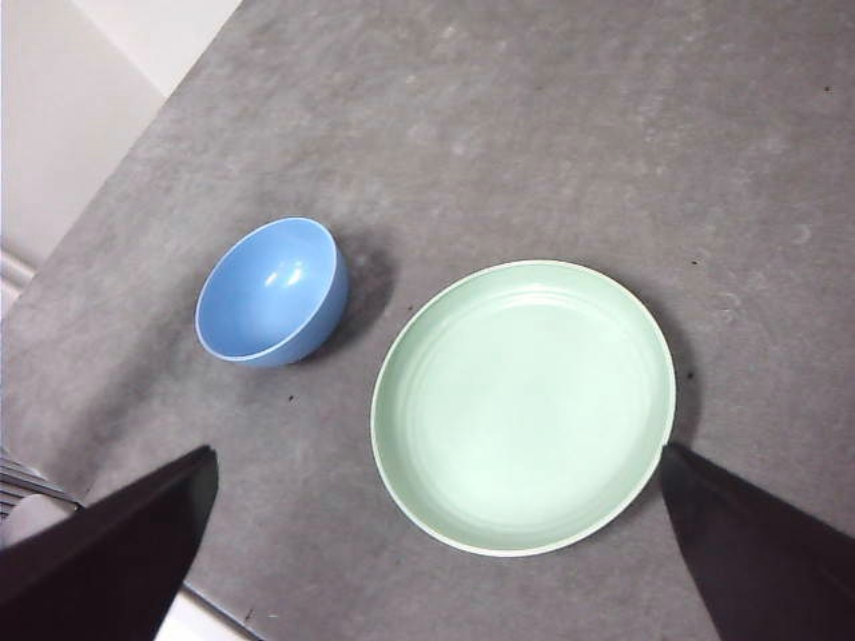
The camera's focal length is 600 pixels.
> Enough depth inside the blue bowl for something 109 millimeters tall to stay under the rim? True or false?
False
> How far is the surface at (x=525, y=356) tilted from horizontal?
2°
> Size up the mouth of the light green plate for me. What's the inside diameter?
184 millimeters
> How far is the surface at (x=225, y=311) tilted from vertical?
25°
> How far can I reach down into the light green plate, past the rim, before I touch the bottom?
21 millimeters
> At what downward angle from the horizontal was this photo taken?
51°
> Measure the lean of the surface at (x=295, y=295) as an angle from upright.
75°
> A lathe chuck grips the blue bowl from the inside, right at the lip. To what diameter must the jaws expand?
127 millimeters
